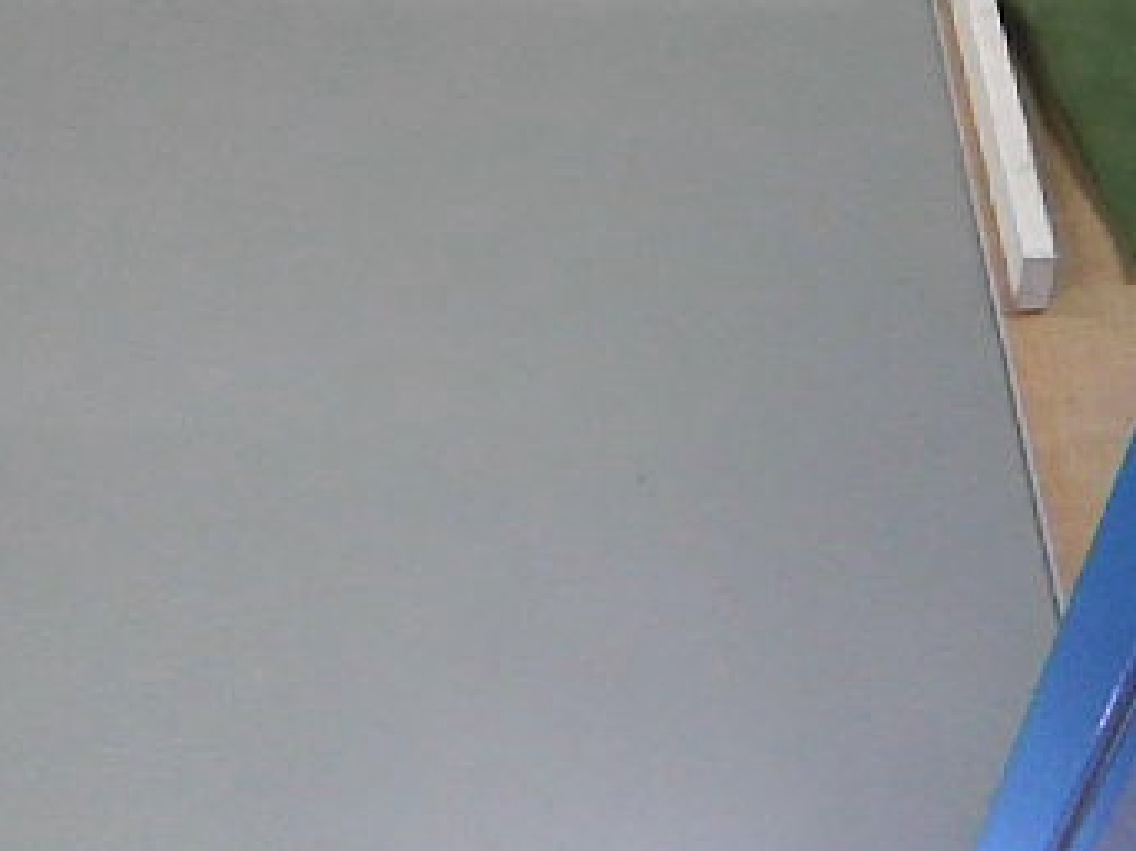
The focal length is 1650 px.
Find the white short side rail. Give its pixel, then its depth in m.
(995, 87), 1.794 m
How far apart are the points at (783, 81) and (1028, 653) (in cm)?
77.8
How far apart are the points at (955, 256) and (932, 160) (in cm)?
15.2
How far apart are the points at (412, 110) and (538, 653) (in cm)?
73.1
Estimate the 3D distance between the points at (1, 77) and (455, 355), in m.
0.731
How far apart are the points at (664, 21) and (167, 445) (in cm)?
79.7
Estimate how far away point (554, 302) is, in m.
1.716
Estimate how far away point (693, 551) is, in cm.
151.9
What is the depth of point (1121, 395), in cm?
160.1
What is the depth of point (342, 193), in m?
1.795
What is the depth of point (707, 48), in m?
1.950
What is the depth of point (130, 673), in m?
1.449
